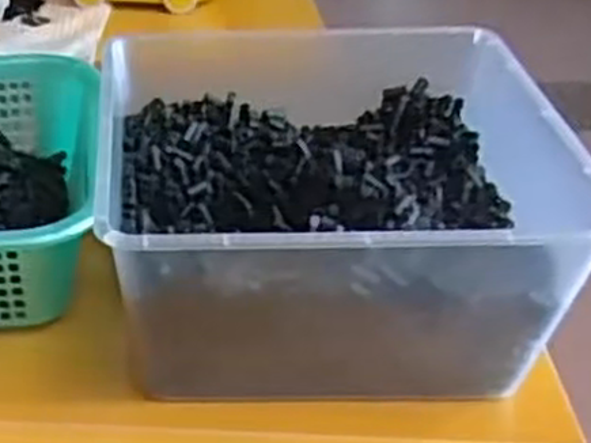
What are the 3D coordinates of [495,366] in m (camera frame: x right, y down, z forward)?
(0.120, 0.091, 0.629)

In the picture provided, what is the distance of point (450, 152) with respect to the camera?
77.4 centimetres

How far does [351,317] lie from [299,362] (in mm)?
45

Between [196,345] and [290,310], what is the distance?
0.06m

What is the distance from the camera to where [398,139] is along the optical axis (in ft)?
2.57

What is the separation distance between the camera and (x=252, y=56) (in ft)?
2.69

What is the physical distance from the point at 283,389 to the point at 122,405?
11.5 cm

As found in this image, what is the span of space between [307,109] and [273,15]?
54.1 centimetres

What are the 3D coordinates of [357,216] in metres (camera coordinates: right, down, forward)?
(0.040, -0.002, 0.675)

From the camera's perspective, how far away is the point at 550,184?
669mm

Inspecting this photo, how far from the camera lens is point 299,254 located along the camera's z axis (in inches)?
22.35

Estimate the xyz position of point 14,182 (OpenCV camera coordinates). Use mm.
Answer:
(-233, -35, 791)

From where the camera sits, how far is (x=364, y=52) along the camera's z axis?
0.82 m

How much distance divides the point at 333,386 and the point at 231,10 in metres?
0.80

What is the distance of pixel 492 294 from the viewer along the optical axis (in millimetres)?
595

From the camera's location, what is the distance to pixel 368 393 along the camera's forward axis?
2.074 ft

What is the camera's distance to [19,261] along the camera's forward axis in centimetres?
61.8
